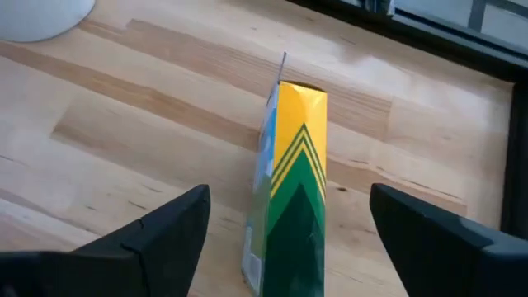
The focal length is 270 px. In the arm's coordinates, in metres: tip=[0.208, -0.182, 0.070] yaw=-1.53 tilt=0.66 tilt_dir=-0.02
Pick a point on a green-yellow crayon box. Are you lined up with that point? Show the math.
Green-yellow crayon box: pixel (290, 178)
Where the gripper would land if lowered straight down: (294, 196)
Error right in the picture ≈ -0.002 m
Error up in the picture ≈ 0.008 m
Picture right, in the arm's axes = (cos(yaw), sin(yaw)) = (cos(-1.53), sin(-1.53)) = (0.041, -0.999)
Picture up, in the arm's axes = (-sin(yaw), cos(yaw)) = (0.999, 0.041)
Move = error right × picture right + error up × picture up = -0.002 × (0.041, -0.999) + 0.008 × (0.999, 0.041) = (0.008, 0.002) m
New position = tip + move = (0.208, -0.182) + (0.008, 0.002) = (0.216, -0.180) m
Distance to move = √(0.008² + 0.002²) = 0.008 m
Lined up (within 0.02 m)? 0.008 < 0.02, so yes
